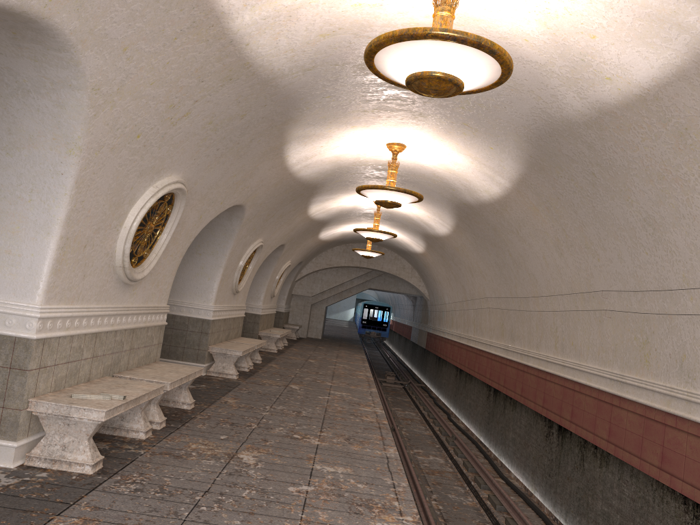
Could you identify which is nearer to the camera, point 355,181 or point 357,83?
point 357,83

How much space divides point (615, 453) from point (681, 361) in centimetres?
167

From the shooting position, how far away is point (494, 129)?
23.3 ft

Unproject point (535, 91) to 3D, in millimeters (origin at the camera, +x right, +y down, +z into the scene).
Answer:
(1760, -1618, 5750)

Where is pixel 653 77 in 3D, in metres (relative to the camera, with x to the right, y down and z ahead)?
(2.24, -1.36, 4.47)

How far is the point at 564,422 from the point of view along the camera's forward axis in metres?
8.52

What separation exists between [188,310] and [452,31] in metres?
8.12

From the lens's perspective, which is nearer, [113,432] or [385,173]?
[113,432]

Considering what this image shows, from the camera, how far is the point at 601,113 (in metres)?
5.35

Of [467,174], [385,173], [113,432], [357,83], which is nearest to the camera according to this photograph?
[113,432]

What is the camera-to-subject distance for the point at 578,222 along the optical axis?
7.37 metres

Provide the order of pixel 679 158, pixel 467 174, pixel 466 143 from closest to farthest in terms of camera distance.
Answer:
pixel 679 158 < pixel 466 143 < pixel 467 174

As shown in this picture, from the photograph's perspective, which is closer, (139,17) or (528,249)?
(139,17)

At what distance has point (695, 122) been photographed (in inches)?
176

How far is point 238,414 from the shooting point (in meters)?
7.68

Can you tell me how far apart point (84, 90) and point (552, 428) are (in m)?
8.01

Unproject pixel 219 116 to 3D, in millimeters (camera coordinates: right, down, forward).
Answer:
(-1281, -1428, 5932)

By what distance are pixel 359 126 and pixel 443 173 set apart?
2251mm

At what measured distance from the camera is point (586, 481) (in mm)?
7789

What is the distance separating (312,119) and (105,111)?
11.1ft

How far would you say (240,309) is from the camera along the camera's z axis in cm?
1320

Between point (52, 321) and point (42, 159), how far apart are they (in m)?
1.30

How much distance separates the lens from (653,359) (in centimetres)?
628
